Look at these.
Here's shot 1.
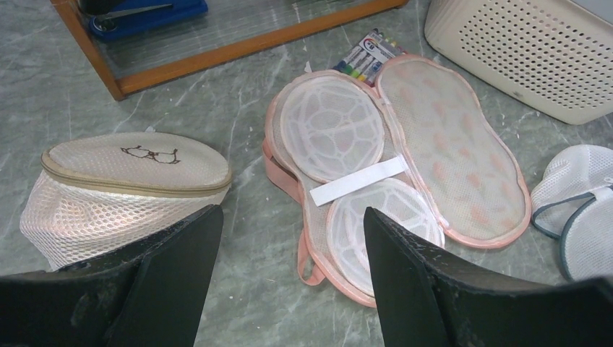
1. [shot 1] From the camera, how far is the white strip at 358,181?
approx. 404 mm
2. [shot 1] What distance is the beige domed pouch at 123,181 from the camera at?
approx. 238 mm
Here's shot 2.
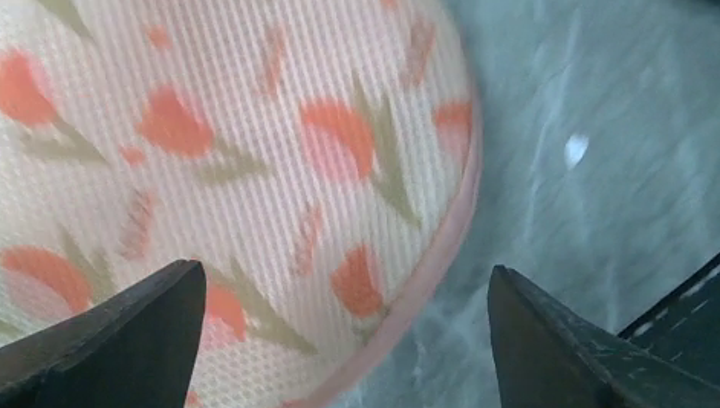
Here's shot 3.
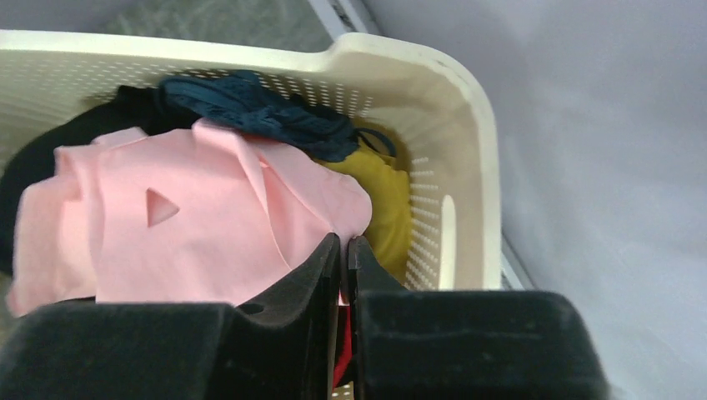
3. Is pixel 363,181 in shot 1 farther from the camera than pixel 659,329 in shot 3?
yep
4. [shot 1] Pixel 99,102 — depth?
approx. 387 mm
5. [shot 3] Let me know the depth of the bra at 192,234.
approx. 179 mm
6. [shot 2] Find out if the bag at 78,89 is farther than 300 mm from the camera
nope
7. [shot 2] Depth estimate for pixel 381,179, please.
approx. 197 mm
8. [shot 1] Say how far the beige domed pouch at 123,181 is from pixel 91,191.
approx. 23 mm
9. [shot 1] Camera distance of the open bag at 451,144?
approx. 466 mm
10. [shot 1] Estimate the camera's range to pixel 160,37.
approx. 433 mm
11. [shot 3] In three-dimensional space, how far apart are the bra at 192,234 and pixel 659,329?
approx. 295 mm
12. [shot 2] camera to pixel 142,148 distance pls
approx. 200 mm
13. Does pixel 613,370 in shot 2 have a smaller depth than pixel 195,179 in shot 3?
yep
